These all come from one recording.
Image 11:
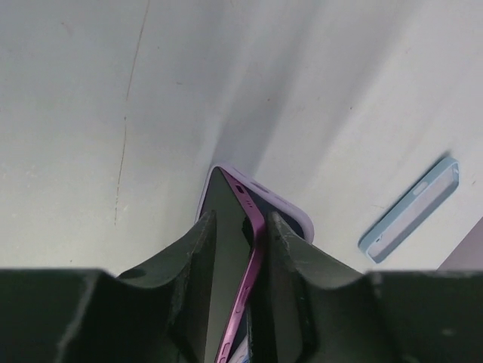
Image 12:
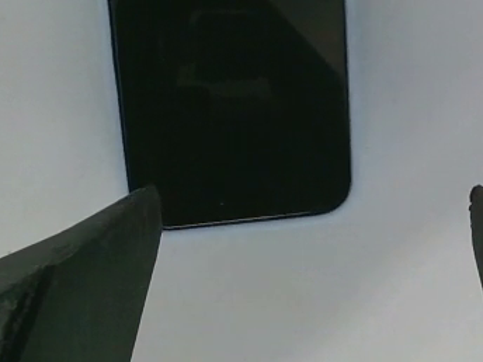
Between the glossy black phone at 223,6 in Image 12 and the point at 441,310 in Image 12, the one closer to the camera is the glossy black phone at 223,6 in Image 12.
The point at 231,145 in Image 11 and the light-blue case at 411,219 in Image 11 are 300 mm apart.
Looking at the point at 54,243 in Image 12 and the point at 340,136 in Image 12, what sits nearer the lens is the point at 54,243 in Image 12.
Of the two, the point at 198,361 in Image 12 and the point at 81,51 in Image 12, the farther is the point at 198,361 in Image 12.
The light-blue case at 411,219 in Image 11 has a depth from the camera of 374 mm.
